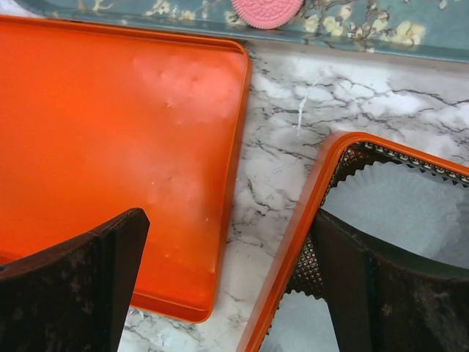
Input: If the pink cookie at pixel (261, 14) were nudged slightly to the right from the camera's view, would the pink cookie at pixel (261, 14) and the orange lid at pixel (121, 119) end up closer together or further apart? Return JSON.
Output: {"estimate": "further apart"}
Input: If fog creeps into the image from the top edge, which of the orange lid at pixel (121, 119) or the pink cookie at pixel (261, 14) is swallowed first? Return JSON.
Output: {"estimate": "the pink cookie"}
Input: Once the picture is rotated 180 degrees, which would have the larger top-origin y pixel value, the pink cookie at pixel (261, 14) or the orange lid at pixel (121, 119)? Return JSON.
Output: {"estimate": "the pink cookie"}
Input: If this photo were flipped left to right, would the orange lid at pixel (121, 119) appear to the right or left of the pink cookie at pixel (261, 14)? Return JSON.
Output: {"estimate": "right"}
